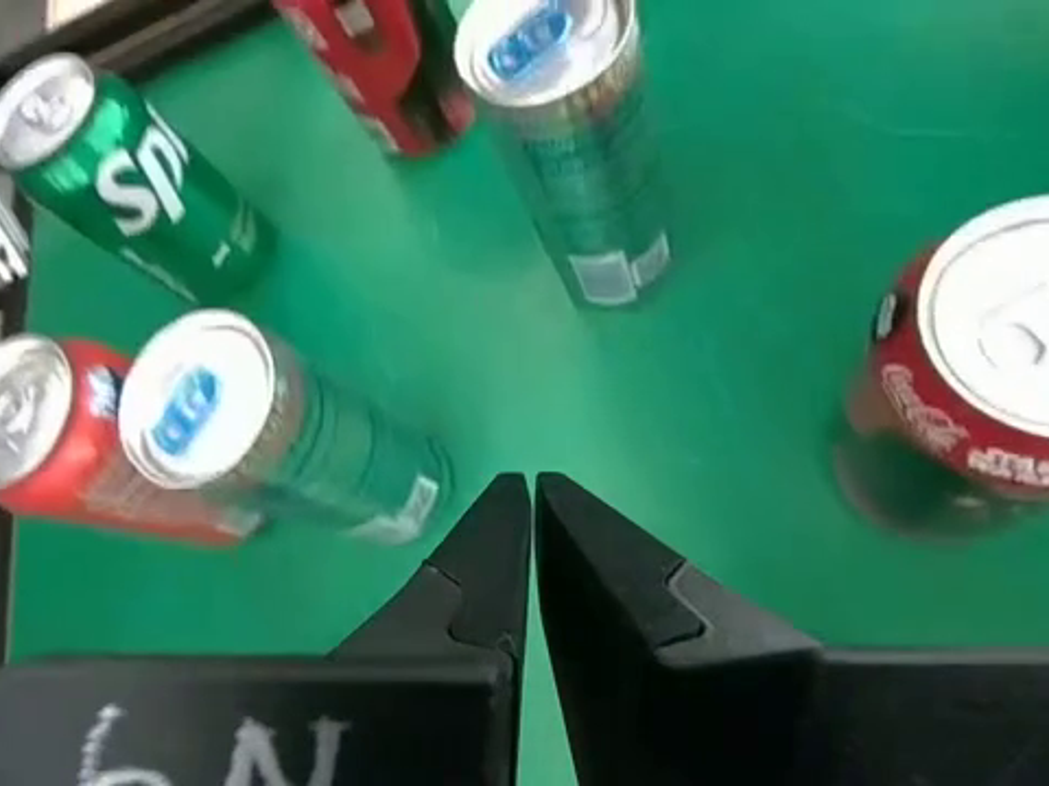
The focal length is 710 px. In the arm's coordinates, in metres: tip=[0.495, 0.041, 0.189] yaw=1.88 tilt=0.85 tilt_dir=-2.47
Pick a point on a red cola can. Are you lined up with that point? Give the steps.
Red cola can: at (1015, 389)
Going straight down, the gripper lands at: (686, 623)
Gap right in the picture ~ 0.083 m
Gap up in the picture ~ 0.030 m
Picture right, in the arm's axes = (cos(yaw), sin(yaw)) = (cos(1.88), sin(1.88)) = (-0.304, 0.953)
Picture up, in the arm's axes = (-sin(yaw), cos(yaw)) = (-0.953, -0.304)
Move = gap right * picture right + gap up * picture up = 0.083 * (-0.304, 0.953) + 0.030 * (-0.953, -0.304) = (-0.054, 0.070) m
Target = tip + move = (0.495, 0.041) + (-0.054, 0.070) = (0.441, 0.111) m
Distance to move = sqrt((-0.054)**2 + 0.070**2) = 0.088 m
Lined up (within 0.02 m)? 0.088 >= 0.02, so no
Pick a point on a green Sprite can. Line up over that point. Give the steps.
Green Sprite can: at (92, 151)
Going straight down, the gripper lands at: (686, 623)
Gap right in the picture ~ -0.196 m
Gap up in the picture ~ 0.178 m
Picture right, in the arm's axes = (cos(yaw), sin(yaw)) = (cos(1.88), sin(1.88)) = (-0.304, 0.953)
Picture up, in the arm's axes = (-sin(yaw), cos(yaw)) = (-0.953, -0.304)
Move = gap right * picture right + gap up * picture up = -0.196 * (-0.304, 0.953) + 0.178 * (-0.953, -0.304) = (-0.110, -0.241) m
Target = tip + move = (0.495, 0.041) + (-0.110, -0.241) = (0.385, -0.200) m
Distance to move = sqrt((-0.110)**2 + (-0.241)**2) = 0.265 m
Lined up before moving (within 0.02 m)? 0.265 >= 0.02, so no
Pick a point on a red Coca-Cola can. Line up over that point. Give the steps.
Red Coca-Cola can: at (33, 407)
Going straight down, the gripper lands at: (686, 623)
Gap right in the picture ~ -0.188 m
Gap up in the picture ~ 0.064 m
Picture right, in the arm's axes = (cos(yaw), sin(yaw)) = (cos(1.88), sin(1.88)) = (-0.304, 0.953)
Picture up, in the arm's axes = (-sin(yaw), cos(yaw)) = (-0.953, -0.304)
Move = gap right * picture right + gap up * picture up = -0.188 * (-0.304, 0.953) + 0.064 * (-0.953, -0.304) = (-0.004, -0.199) m
Target = tip + move = (0.495, 0.041) + (-0.004, -0.199) = (0.491, -0.158) m
Distance to move = sqrt((-0.004)**2 + (-0.199)**2) = 0.199 m
Lined up before moving (within 0.02 m)? 0.199 >= 0.02, so no
